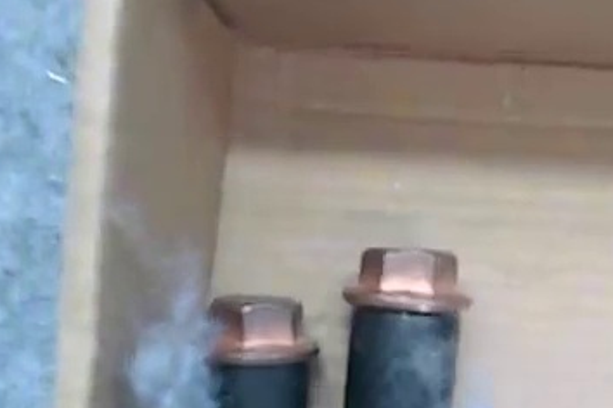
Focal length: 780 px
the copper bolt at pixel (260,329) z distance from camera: 12.3cm
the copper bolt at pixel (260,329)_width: 1.3cm
